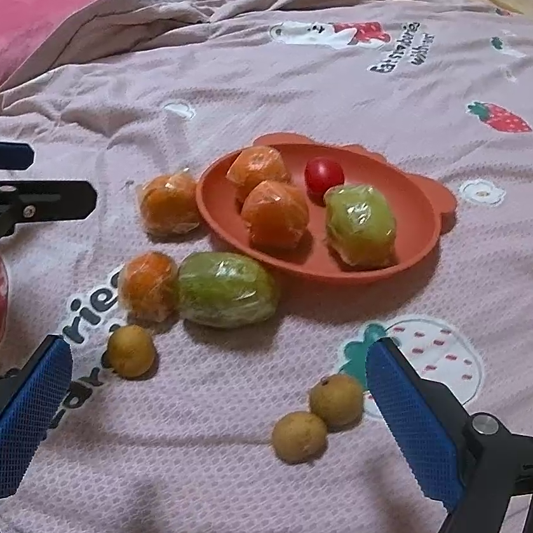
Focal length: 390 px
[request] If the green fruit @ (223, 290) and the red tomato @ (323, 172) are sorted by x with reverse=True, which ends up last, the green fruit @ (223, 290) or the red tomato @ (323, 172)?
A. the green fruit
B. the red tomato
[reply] A. the green fruit
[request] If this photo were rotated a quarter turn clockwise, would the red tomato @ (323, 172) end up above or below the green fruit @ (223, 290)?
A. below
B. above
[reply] A. below
